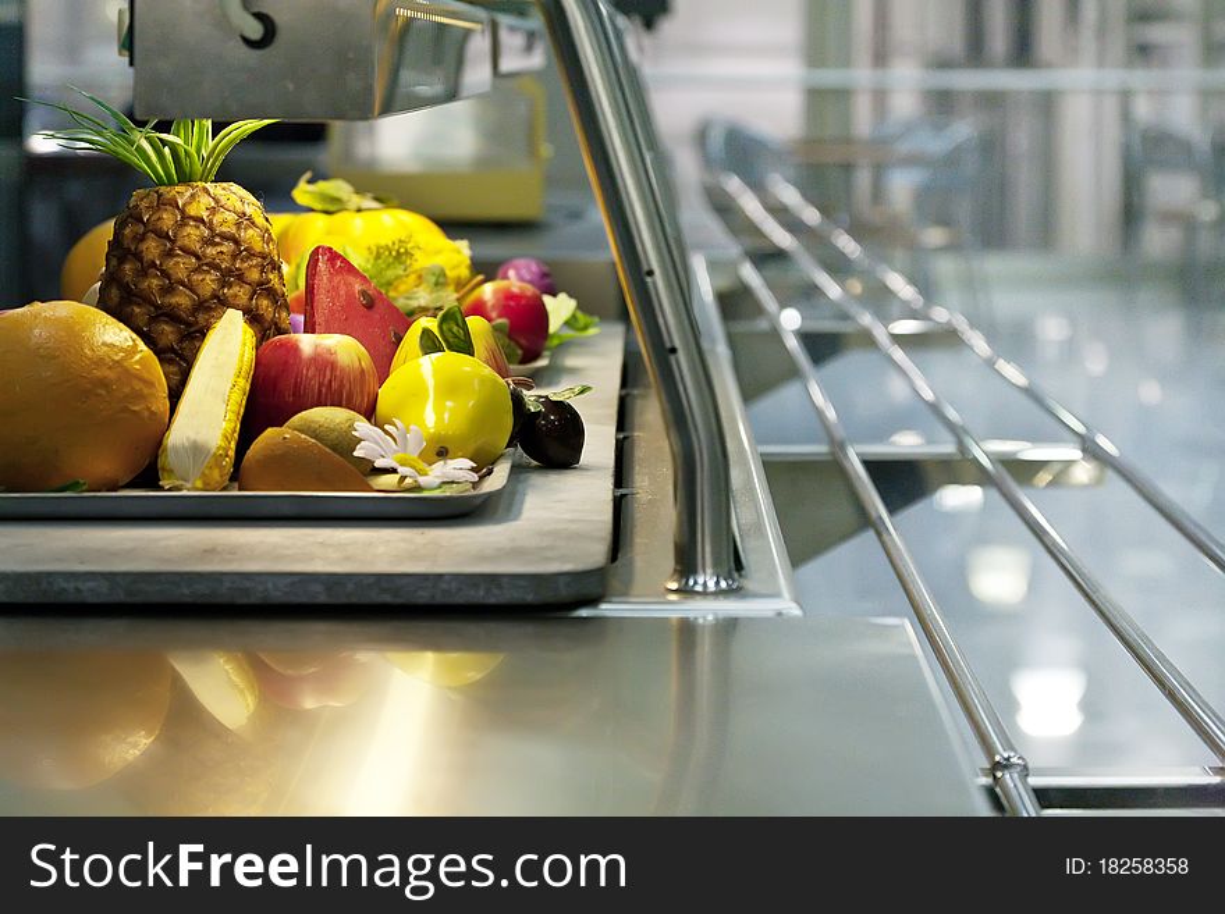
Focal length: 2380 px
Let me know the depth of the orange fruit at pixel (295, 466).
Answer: Around 1.38 m.
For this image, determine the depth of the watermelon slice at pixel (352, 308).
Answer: Around 1.61 m.
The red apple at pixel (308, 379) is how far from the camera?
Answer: Around 1.46 m.
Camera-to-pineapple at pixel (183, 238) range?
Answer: Around 1.45 m.
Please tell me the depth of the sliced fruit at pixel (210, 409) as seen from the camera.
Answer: Around 1.42 m.
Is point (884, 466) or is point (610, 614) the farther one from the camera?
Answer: Point (884, 466).
